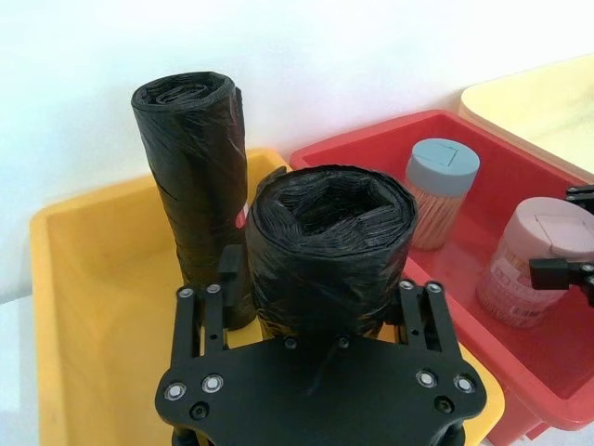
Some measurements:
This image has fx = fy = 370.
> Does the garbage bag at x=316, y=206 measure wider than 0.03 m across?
Yes.
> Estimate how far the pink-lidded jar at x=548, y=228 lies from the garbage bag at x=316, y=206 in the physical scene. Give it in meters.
0.173
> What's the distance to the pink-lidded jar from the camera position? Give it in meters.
0.222
